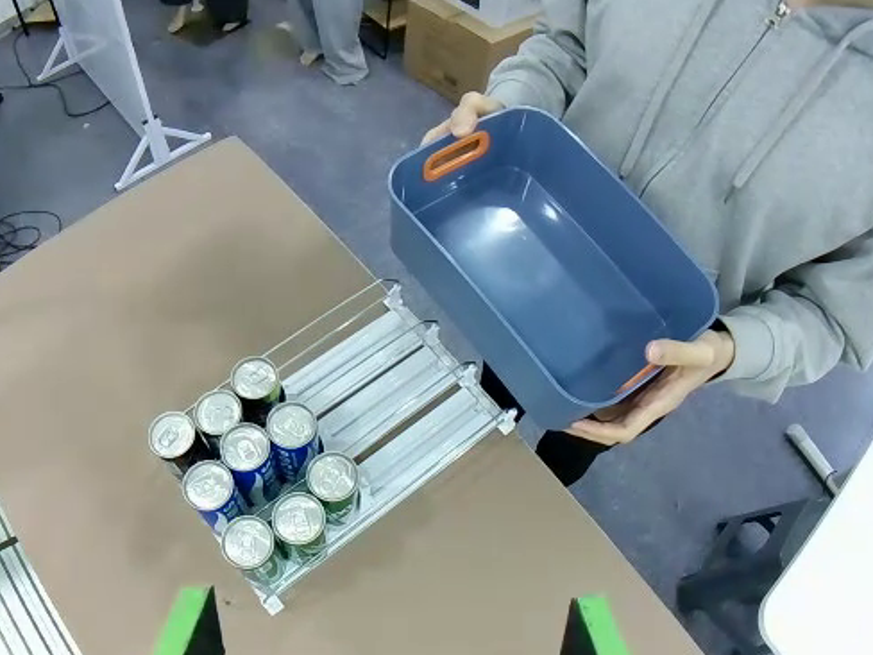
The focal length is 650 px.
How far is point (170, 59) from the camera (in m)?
2.300
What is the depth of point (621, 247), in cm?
58.1
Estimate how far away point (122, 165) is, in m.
2.061
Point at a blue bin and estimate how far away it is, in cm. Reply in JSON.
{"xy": [551, 267], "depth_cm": 61.7}
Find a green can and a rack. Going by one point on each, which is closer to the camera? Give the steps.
Green can: pixel (297, 518), depth ≈ 61.1 cm
Rack: pixel (396, 403), depth ≈ 80.9 cm
Compare the depths: 61.1 < 80.9
Answer: green can
